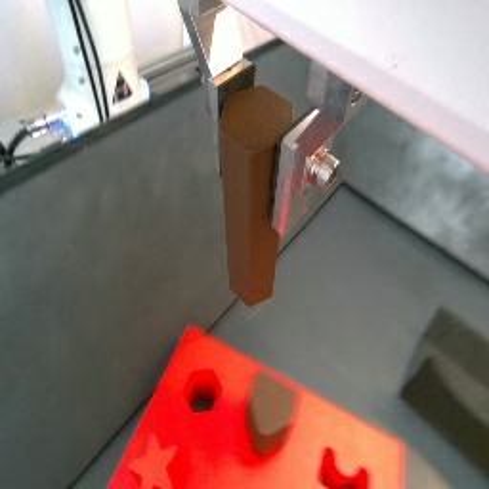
Is the stubby dark brown block near (x=270, y=403) more than 0.66 inches wide, edge to edge?
A: Yes
B: No

A

Estimate how far from the lens the red star near (x=151, y=467) is.
A: 4.1 inches
B: 8.4 inches

B

I'm wondering how far the stubby dark brown block near (x=270, y=403) is from the red board near (x=191, y=432).
A: 1.0 inches
B: 1.8 inches
C: 3.3 inches

C

what depth is the stubby dark brown block near (x=270, y=403) at
A: 6.7 inches
B: 9.6 inches
C: 4.7 inches

B

